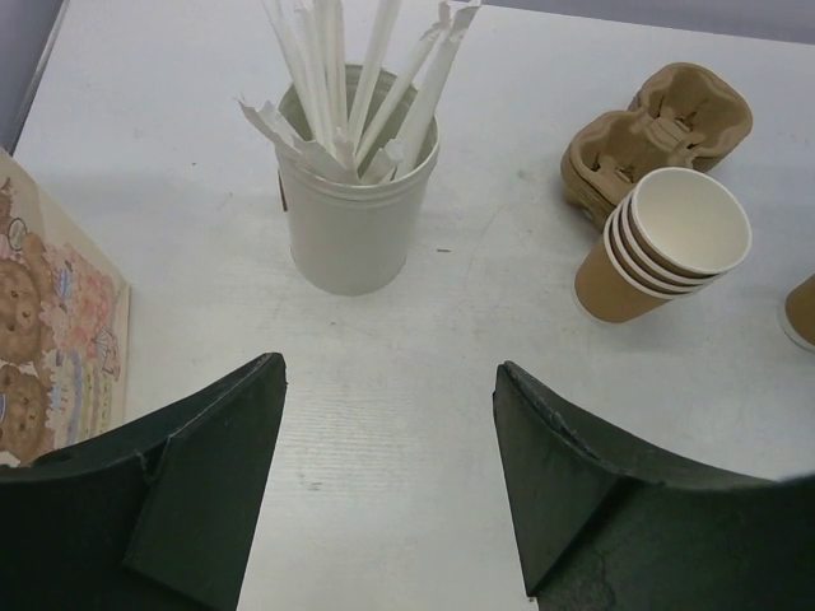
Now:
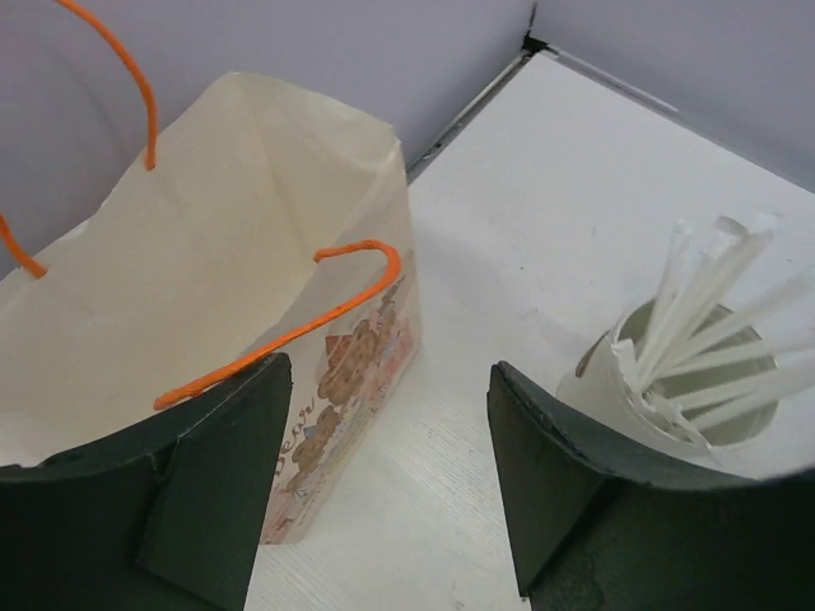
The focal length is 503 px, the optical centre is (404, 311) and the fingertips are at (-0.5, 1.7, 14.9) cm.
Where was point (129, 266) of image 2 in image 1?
out of view
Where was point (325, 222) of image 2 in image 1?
out of view
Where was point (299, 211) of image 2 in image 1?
out of view
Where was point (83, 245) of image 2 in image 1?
out of view
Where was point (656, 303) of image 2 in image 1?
[296, 88]
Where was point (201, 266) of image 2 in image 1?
out of view
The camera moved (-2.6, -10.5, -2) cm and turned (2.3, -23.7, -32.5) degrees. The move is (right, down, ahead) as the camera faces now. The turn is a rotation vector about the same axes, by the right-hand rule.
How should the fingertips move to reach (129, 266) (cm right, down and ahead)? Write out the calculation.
Match in image 1: out of view, so can't triangulate
Estimated depth ≈ 28.9 cm
Right of the camera ≈ -16.0 cm
Down from the camera ≈ -2.6 cm
Offset = (right, down, depth) − fingertips = (-16.0, -2.6, 28.9) − (-0.5, 1.7, 14.9) = (-15.5, -4.3, 14.0) cm
Between the fingers? no
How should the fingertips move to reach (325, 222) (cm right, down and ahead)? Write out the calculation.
Match in image 1: out of view, so can't triangulate
Estimated depth ≈ 36.3 cm
Right of the camera = (x − centre x) × depth / focal length = (325 − 404) × 36.3 / 503 = -5.7 cm
Down from the camera = (y − centre y) × depth / focal length = (222 − 311) × 36.3 / 503 = -6.4 cm
Offset = (right, down, depth) − fingertips = (-5.7, -6.4, 36.3) − (-0.5, 1.7, 14.9) = (-5.2, -8.1, 21.4) cm
Between the fingers? no
